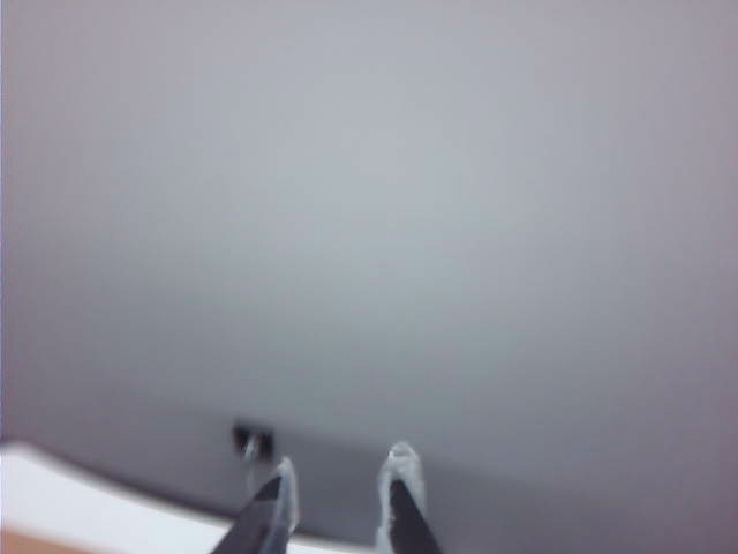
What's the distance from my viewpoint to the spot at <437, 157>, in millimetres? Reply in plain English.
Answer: The estimated depth of the spot at <437, 157> from the camera is 581 millimeters.
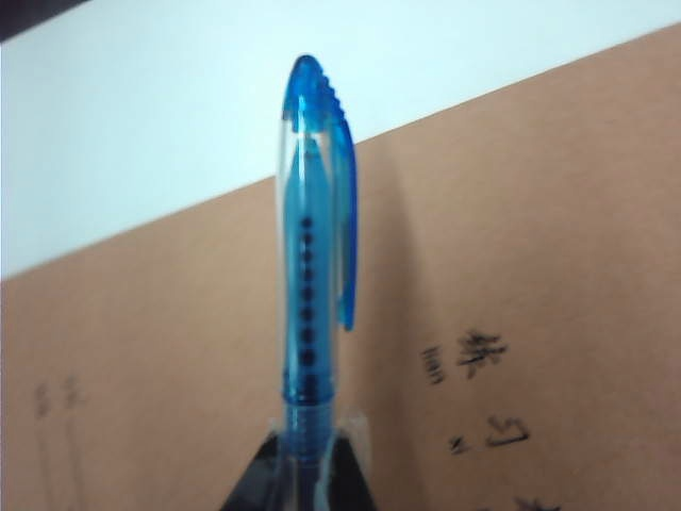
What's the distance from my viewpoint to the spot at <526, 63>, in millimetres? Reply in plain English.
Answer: The estimated depth of the spot at <526, 63> from the camera is 150 millimeters.
